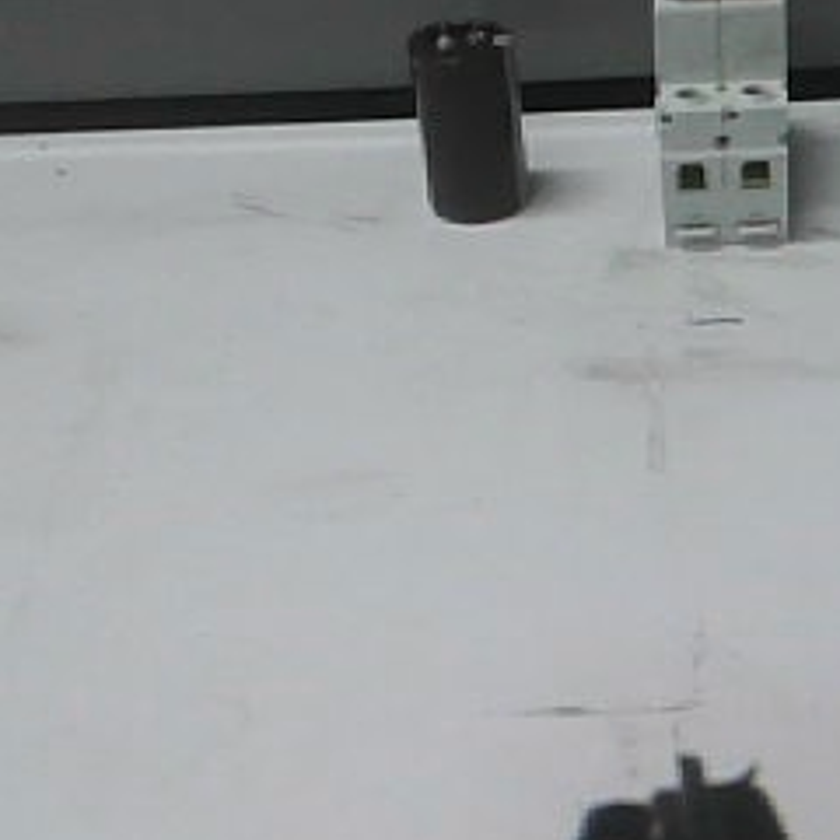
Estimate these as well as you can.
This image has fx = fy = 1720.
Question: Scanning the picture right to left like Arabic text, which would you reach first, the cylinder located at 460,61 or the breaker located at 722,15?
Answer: the breaker

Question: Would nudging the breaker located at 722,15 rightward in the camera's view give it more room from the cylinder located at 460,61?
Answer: yes

